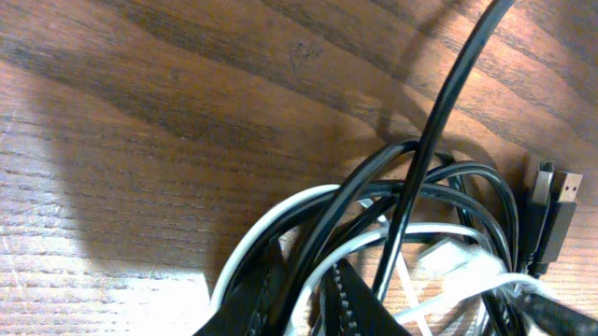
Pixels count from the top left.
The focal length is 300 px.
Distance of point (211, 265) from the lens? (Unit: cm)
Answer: Around 9.1 cm.
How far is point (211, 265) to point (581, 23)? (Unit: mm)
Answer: Best guess: 148 mm.
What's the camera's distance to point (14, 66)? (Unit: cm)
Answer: About 6.2 cm.
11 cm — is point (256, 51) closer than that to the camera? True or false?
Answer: True.
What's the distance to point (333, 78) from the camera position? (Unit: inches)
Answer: Roughly 3.3 in.
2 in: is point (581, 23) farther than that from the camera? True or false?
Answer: True.
